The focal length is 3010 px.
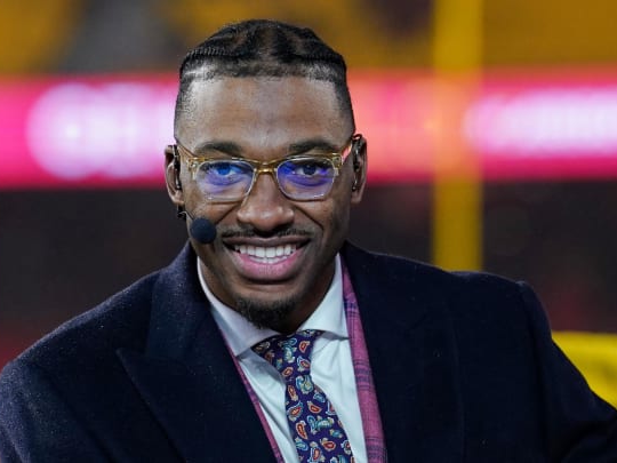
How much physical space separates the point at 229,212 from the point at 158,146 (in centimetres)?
731

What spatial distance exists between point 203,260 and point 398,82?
275 inches

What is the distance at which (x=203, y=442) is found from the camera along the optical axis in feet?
16.9

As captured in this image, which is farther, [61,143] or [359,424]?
[61,143]

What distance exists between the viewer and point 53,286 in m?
12.5

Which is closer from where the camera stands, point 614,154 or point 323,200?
point 323,200

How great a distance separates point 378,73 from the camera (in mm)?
12284

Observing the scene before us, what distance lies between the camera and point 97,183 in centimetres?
1266

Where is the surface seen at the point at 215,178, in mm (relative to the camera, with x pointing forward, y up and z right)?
(5159, 90, -160)

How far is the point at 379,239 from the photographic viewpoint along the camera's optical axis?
1219cm

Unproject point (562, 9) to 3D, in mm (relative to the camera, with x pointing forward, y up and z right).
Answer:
(12055, 888, 1019)

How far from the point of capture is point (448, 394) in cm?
541

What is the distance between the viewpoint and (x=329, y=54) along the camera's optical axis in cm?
536

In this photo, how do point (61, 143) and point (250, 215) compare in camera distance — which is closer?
point (250, 215)

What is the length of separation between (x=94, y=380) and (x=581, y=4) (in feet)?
23.4

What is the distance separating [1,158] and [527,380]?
7275mm

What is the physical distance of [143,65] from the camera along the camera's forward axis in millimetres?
12347

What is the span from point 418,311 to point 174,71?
6.77m

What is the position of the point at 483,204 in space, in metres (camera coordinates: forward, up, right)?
(12.40, 0.11, 0.72)

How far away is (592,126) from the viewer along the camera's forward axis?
1224 centimetres

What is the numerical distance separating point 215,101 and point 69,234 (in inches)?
291
